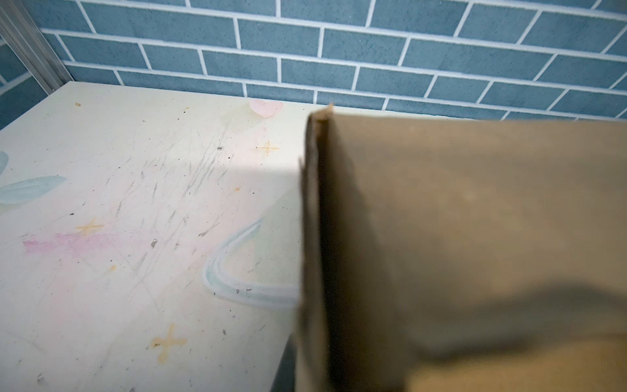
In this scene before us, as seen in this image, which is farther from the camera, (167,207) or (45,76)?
(45,76)

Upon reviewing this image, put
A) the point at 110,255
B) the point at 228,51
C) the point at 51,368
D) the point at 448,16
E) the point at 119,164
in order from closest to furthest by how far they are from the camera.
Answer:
the point at 51,368
the point at 110,255
the point at 119,164
the point at 448,16
the point at 228,51

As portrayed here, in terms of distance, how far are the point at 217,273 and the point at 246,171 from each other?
12.2cm

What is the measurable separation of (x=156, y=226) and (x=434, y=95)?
0.452 m

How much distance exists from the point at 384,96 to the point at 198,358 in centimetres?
42.7

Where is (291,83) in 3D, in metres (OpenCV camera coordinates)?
(-0.023, -0.211, 0.380)

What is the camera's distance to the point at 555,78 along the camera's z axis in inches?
13.75

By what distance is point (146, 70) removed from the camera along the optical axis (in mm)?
376

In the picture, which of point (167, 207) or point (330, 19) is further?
point (330, 19)

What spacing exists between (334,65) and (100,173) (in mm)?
349

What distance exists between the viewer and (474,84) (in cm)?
36.3

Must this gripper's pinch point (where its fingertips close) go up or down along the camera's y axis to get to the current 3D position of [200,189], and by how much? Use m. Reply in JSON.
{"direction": "up", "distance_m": 0.077}

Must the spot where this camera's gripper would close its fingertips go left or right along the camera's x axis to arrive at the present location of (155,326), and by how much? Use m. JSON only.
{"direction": "left", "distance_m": 0.113}

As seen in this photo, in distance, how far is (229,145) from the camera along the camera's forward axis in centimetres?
29.2

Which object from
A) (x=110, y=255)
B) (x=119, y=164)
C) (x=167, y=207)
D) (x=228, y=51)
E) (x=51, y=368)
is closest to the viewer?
(x=51, y=368)

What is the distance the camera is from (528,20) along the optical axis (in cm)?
29.9

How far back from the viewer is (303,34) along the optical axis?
0.326 m

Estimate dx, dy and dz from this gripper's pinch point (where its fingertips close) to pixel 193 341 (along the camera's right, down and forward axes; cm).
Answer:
(-8.1, 3.6, 6.8)

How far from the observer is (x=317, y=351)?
82 millimetres

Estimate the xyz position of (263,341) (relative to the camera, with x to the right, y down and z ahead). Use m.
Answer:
(-0.031, 0.089, 0.165)

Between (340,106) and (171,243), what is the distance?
34.4 cm

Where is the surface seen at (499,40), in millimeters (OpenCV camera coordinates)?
(279, -233, 316)

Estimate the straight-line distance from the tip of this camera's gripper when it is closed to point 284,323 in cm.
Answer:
8.5

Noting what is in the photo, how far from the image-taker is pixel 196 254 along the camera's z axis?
201 mm

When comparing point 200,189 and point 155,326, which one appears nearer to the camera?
point 155,326

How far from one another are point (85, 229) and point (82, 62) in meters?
0.343

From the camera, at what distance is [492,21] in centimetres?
30.1
